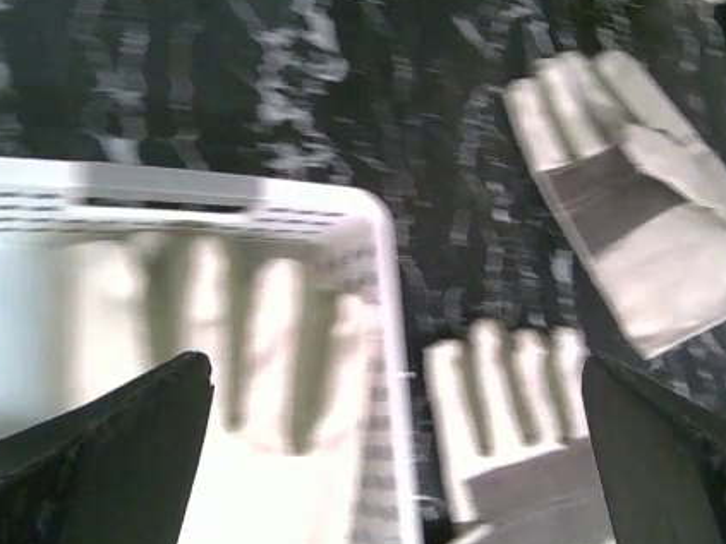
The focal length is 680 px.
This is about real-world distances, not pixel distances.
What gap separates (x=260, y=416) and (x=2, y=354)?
0.410 ft

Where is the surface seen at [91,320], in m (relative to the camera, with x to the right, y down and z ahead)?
(-0.116, 0.021, 0.295)

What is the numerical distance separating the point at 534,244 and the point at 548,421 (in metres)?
0.134

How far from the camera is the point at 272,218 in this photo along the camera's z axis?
0.345 meters

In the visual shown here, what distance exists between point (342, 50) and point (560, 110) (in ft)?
0.614

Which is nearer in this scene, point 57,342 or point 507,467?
point 57,342

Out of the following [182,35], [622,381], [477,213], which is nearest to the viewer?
[622,381]

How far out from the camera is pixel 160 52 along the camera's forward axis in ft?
1.303

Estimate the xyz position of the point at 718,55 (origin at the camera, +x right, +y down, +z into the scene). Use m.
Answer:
(0.375, -0.229, 0.690)

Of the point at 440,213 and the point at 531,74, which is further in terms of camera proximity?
the point at 531,74

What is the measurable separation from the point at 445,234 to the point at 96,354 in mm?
254

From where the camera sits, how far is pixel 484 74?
1.703ft

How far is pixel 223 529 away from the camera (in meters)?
0.314

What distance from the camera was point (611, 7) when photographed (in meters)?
0.615

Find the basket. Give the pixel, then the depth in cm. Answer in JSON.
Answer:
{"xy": [378, 433], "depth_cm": 33.6}

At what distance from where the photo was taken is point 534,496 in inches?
18.24

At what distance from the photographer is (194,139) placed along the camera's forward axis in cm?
39.7

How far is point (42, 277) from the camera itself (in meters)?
0.341
